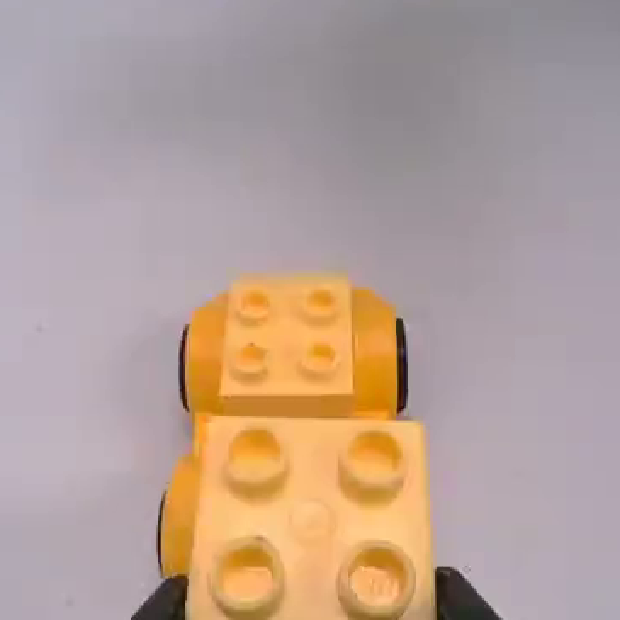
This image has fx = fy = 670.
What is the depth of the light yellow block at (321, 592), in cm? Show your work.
Actual span: about 3.1 cm
Opposite edges: (189, 592), (434, 592)
Span in the image = 434 - 189 = 245 px
Depth = focal length * actual span / span in the image = 670 * 3.1 / 245 = 8.5 cm
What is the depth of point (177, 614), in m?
0.079
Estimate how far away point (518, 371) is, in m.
0.203
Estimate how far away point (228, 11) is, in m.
0.320
